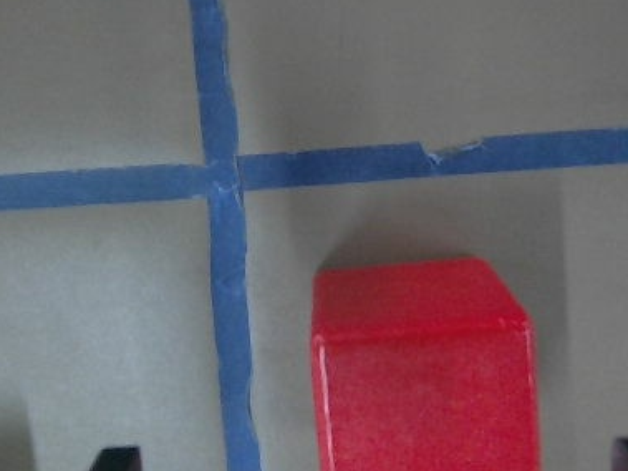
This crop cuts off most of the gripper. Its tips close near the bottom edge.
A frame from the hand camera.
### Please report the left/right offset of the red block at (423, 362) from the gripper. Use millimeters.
12mm right

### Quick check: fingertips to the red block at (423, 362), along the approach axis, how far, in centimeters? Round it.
1cm

